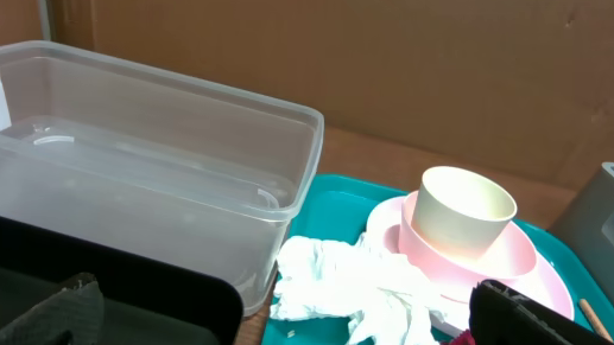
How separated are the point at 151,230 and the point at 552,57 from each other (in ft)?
1.799

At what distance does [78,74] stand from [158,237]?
9.22 inches

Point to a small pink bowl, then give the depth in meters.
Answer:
(478, 255), 0.320 meters

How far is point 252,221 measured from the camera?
244 mm

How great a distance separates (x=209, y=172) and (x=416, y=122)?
13.29 inches

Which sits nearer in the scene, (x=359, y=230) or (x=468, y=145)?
(x=359, y=230)

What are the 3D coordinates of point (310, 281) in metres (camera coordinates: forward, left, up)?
(0.293, -0.002, -0.082)

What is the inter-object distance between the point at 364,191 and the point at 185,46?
1.242 feet

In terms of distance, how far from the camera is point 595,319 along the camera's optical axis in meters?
0.363

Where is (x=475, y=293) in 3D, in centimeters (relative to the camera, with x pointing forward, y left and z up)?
(9.8, -4.2, -3.0)

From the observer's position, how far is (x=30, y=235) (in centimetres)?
25.1

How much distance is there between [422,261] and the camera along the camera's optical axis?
0.326m

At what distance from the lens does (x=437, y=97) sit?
1.902 feet

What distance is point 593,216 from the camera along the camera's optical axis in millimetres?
426

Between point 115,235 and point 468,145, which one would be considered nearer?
point 115,235

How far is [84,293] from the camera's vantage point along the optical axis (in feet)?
0.283

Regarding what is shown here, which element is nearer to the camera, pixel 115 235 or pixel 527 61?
pixel 115 235

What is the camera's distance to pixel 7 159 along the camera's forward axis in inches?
10.81
